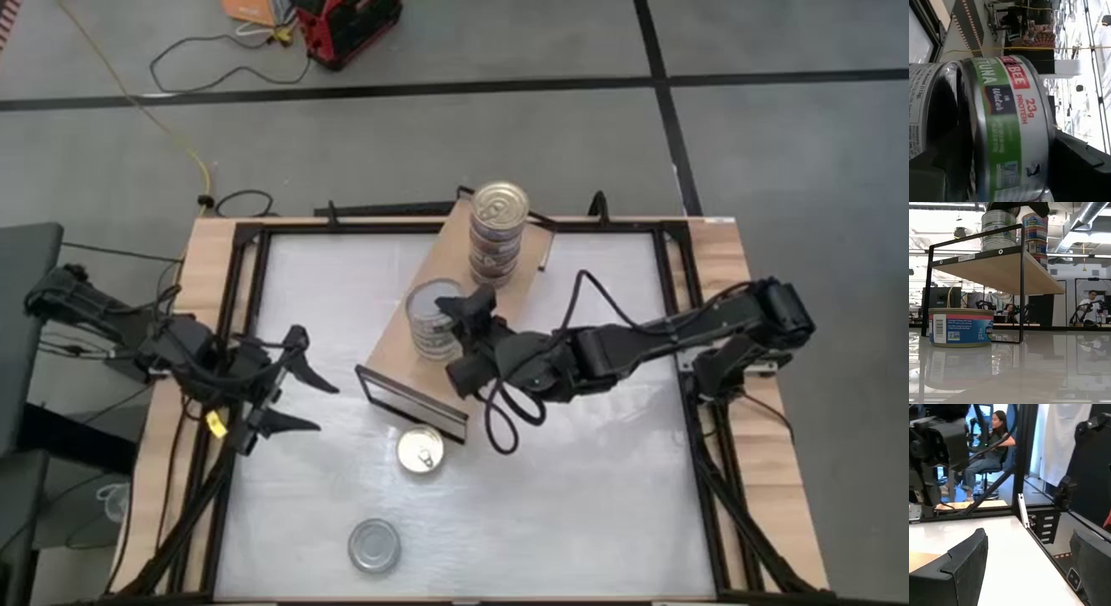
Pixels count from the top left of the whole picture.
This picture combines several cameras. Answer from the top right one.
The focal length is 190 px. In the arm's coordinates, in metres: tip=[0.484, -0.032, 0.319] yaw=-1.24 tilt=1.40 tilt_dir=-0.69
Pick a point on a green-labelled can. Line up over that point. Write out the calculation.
Green-labelled can: pixel (1003, 124)
Spot straight below the gripper: (948, 128)
Offset right in the image ≈ -0.031 m (measured in the arm's xy plane; from this camera angle, the point appears right of the landing spot)
Offset up in the image ≈ 0.001 m
Image right, in the arm's axes = (cos(yaw), sin(yaw)) = (cos(-1.24), sin(-1.24)) = (0.325, -0.946)
Image up, in the arm's axes = (-sin(yaw), cos(yaw)) = (0.946, 0.325)
Move = offset right × image right + offset up × image up = -0.031 × (0.325, -0.946) + 0.001 × (0.946, 0.325) = (-0.009, 0.030) m
Goal = tip + move = (0.484, -0.032) + (-0.009, 0.030) = (0.475, -0.002) m
Length of the move = √((-0.009)² + 0.030²) = 0.031 m
Lined up before the move (within 0.02 m)? 0.031 ≥ 0.02, so no
